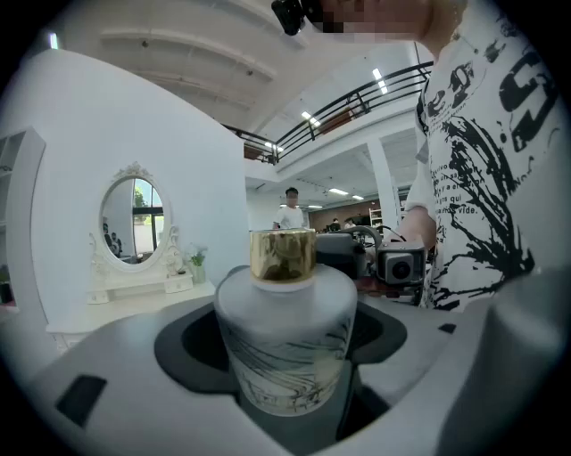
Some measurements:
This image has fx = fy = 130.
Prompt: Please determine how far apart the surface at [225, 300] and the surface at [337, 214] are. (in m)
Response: 4.991

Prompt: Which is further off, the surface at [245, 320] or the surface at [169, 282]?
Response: surface at [169, 282]

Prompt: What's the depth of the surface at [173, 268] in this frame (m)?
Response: 0.726

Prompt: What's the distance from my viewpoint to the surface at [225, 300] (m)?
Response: 0.078

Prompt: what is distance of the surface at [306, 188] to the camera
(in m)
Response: 4.207

